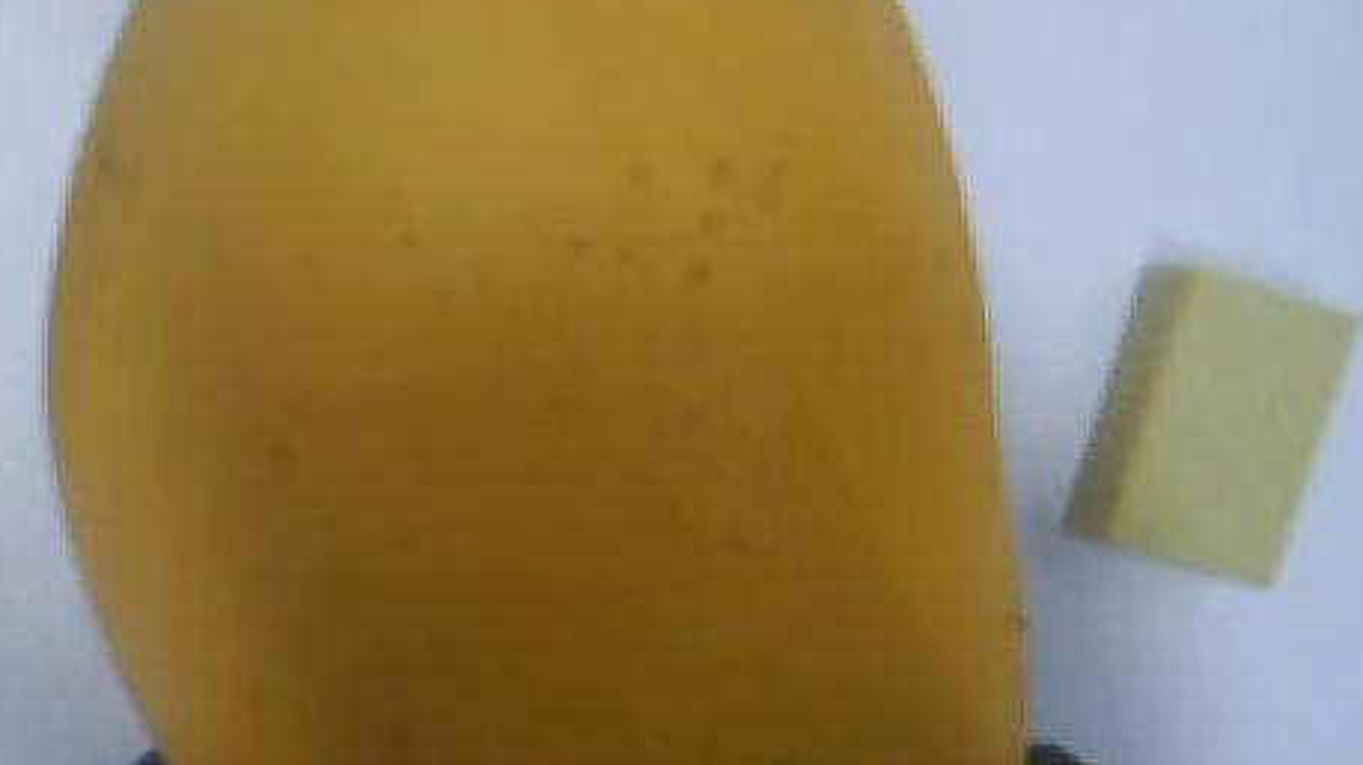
Query: How far is the yellow mango @ (531, 480) from the eraser @ (1215, 421) in cm? Digits only.
Result: 11.5
Query: Do you know how wide the eraser is in cm? Digits only.
Result: 2.4
Query: Pick the nearer of the eraser and the yellow mango.
Result: yellow mango
